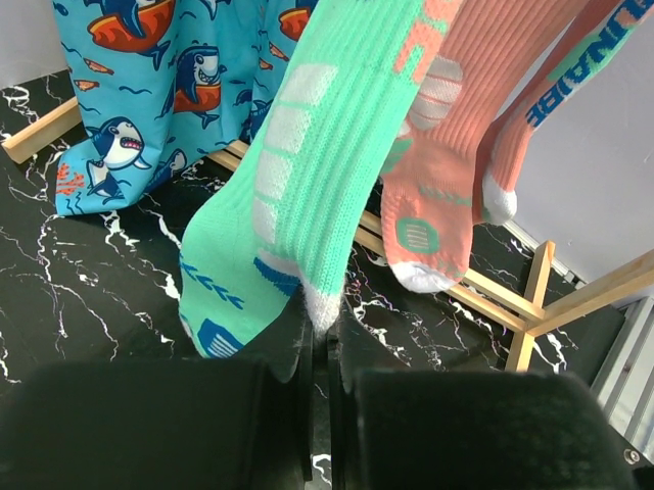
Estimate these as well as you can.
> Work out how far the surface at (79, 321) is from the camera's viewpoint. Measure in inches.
It's roughly 14.6 inches from the lens.
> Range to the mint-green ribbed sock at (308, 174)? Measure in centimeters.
Depth: 10.1 centimeters.
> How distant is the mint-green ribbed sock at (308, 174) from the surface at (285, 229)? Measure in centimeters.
It comes to 1.6 centimeters.
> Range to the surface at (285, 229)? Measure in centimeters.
Maybe 10.5 centimeters.
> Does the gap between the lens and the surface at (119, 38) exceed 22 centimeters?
yes
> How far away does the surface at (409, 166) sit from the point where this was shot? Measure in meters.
Depth: 0.340 meters.
